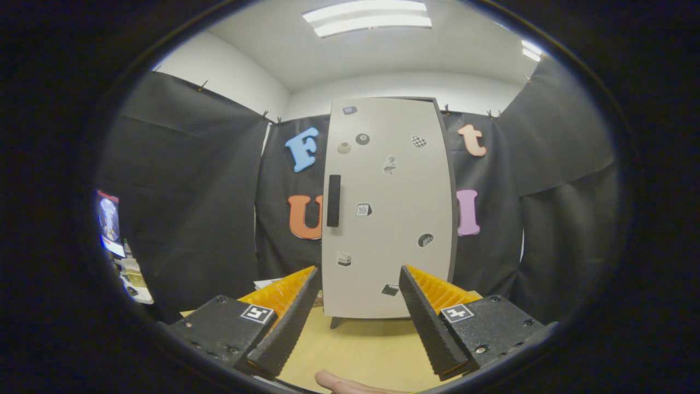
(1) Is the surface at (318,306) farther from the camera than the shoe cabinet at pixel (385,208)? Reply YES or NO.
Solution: YES
